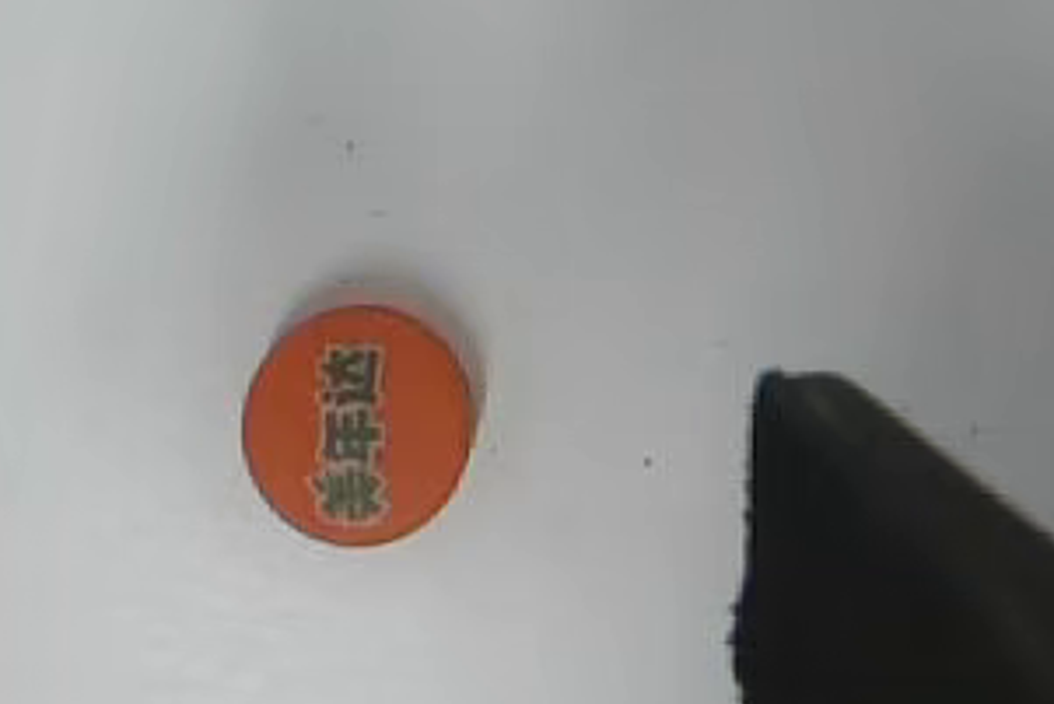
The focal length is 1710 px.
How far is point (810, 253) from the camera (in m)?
0.213
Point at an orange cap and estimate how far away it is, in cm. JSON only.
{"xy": [358, 408], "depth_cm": 20.2}
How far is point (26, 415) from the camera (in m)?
0.224
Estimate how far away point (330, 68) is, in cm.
22.0
